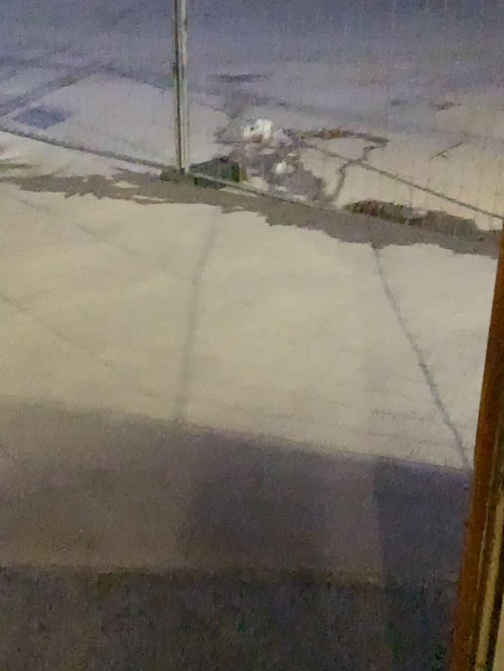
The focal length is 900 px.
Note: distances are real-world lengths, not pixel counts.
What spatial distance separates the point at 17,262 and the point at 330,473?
2.72 meters

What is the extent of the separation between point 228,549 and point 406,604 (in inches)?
19.2

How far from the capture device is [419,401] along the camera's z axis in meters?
3.17

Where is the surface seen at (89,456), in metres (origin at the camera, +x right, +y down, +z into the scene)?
(-0.52, 0.38, 2.82)

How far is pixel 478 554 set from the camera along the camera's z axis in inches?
43.1

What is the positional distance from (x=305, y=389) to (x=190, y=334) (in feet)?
2.39

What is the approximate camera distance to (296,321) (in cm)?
393

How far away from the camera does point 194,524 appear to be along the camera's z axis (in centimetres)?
246

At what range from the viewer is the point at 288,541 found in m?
2.38

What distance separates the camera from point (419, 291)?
13.9ft

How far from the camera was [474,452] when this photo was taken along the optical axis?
1.11m

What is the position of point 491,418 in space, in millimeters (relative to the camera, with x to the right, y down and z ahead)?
(285, 100, 1074)

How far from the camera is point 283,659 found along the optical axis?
6.43ft

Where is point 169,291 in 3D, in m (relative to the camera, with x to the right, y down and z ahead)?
(-0.40, -0.21, 4.35)

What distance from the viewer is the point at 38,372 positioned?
347cm
